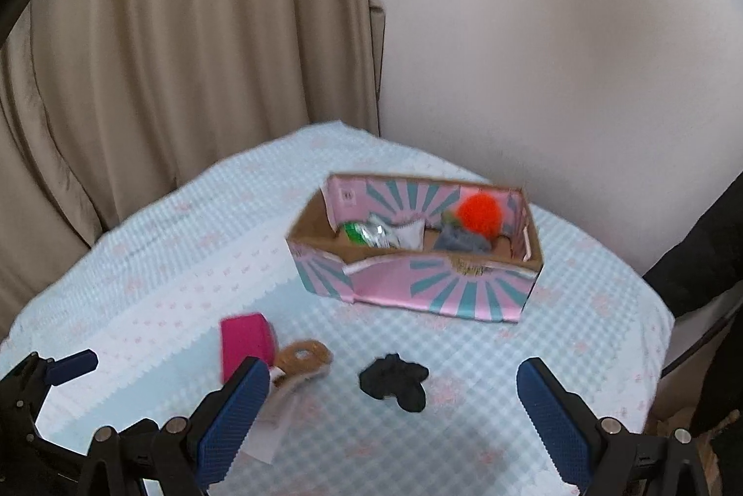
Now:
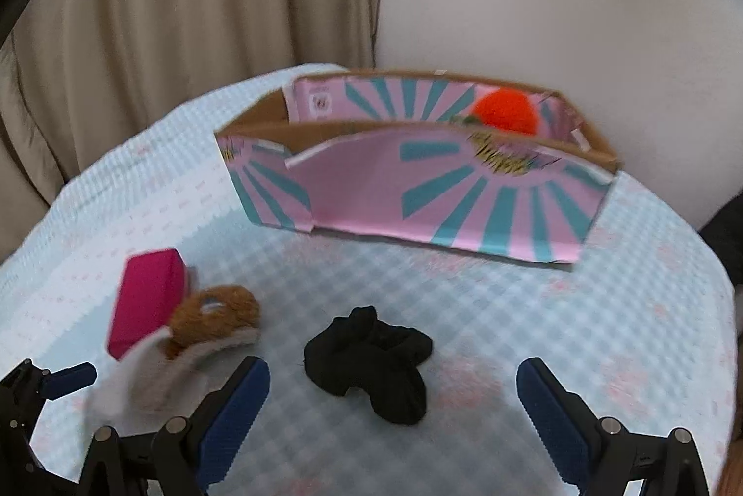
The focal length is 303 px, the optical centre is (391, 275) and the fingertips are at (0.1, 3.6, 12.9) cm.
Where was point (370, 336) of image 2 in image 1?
[396, 368]
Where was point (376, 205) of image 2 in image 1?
[394, 289]
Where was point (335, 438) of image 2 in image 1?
[379, 421]
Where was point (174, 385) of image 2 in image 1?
[282, 401]
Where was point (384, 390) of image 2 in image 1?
[404, 395]
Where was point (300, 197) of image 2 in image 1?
[346, 282]
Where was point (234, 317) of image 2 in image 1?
[318, 360]
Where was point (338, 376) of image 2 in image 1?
[380, 389]
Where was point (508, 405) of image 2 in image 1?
[468, 402]
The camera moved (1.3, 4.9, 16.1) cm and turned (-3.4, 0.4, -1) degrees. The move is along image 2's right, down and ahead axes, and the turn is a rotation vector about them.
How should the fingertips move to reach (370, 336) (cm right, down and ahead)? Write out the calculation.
Same point in image 1: (396, 368)
Lens distortion: small
Corrected for the turn = (396, 368) rotated by (3.4, -0.4, 1) degrees = (392, 349)
Disparity in x = 392 - 370 = 22 px
Pixels from centre = 392 - 391 = 1 px
Depth = (focal length · move right - pixels from centre · move ahead) / disparity = (303 · 1.3 - 1 · 16.1) / 22 = (393.9 - 16.1) / 22 = 377.8 / 22 = 17.2 cm
Right of the camera = (x - centre x) · depth / focal length = (370 - 391) · 17.2 / 303 = -1.2 cm
Down from the camera = (y - centre y) · depth / focal length = (336 - 275) · 17.2 / 303 = 3.5 cm
From the fingertips = (right, down, depth) - fingertips = (-1.2, 3.5, 17.2) - (0.1, 3.6, 12.9) = (-1.3, -0.1, 4.3) cm
Between the fingers? no
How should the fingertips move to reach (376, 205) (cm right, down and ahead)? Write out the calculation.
Same point in image 1: (394, 289)
Lens distortion: small
Corrected for the turn = (394, 289) rotated by (3.4, -0.4, 1) degrees = (392, 271)
Disparity in y = 271 - 205 = 66 px
Pixels from centre = 271 - 275 = -4 px
Depth = (focal length · move down - pixels from centre · move ahead) / disparity = (303 · 4.9 - (-4) · 16.1) / 66 = (1484.7 - (-64.4)) / 66 = 1549.1 / 66 = 23.5 cm
Right of the camera = (x - centre x) · depth / focal length = (376 - 391) · 23.5 / 303 = -1.2 cm
Down from the camera = (y - centre y) · depth / focal length = (205 - 275) · 23.5 / 303 = -5.4 cm
From the fingertips = (right, down, depth) - fingertips = (-1.2, -5.4, 23.5) - (0.1, 3.6, 12.9) = (-1.3, -9.0, 10.6) cm
Between the fingers? no
